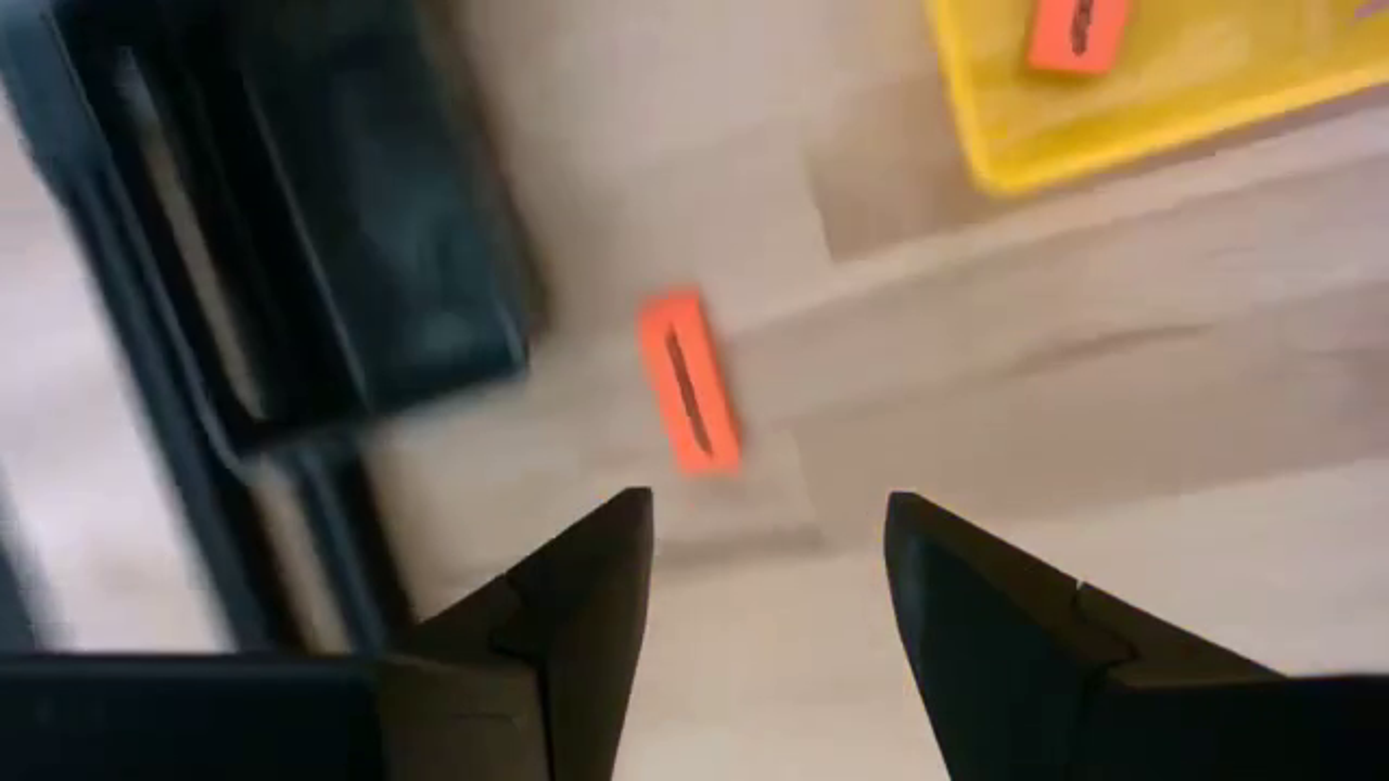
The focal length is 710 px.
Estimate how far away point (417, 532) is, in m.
0.274
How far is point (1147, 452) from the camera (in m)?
0.211
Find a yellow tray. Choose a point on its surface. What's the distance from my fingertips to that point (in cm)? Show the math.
Where the fingertips would meet: pixel (766, 521), depth ≈ 11.0 cm
Yellow tray: pixel (1129, 109), depth ≈ 19.6 cm
Ahead = object depth − fingertip depth = 19.6 − 11.0 = 8.6 cm
Right of the fingertips ≈ 11.1 cm
Down from the fingertips ≈ -10.1 cm
Total distance = √(ahead² + right² + down²) = √(8.6² + 11.1² + (-10.1)²) = 17.3 cm
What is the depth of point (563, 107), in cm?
23.4
